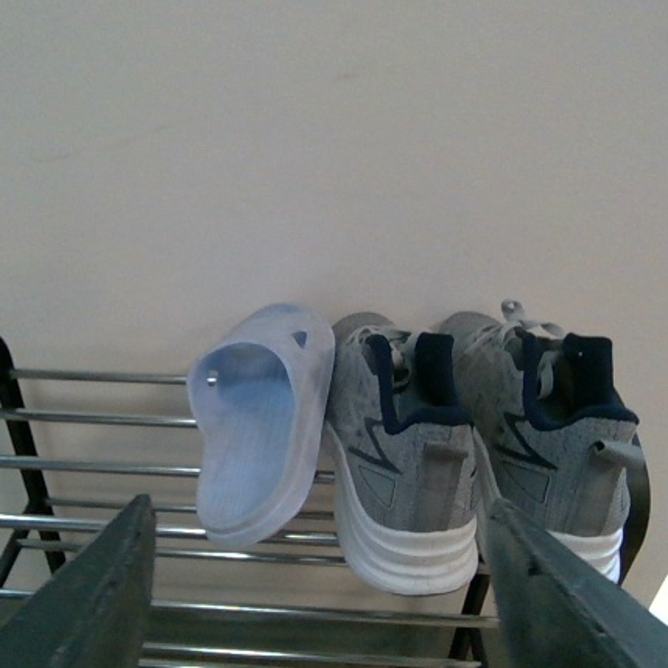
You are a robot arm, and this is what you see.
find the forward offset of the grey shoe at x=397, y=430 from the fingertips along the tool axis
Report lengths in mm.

approximately 195 millimeters

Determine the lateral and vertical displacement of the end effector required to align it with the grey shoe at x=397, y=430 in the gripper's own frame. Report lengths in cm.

right by 5.8 centimeters / down by 12.0 centimeters

